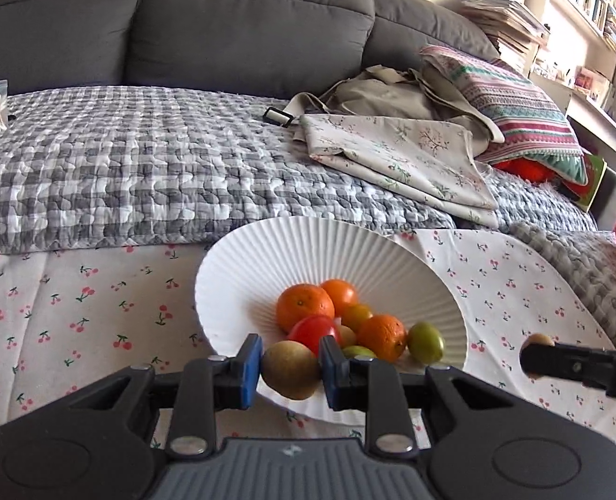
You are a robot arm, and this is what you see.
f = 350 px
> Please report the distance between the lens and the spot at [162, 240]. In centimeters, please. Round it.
31 cm, roughly.
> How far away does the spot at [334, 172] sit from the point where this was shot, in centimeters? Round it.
Estimated at 43 cm.
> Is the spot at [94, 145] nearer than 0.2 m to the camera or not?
No.
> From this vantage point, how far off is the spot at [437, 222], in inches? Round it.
Around 17 in.
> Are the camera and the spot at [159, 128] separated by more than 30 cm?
Yes.
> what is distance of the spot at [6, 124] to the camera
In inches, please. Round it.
Approximately 14 in.
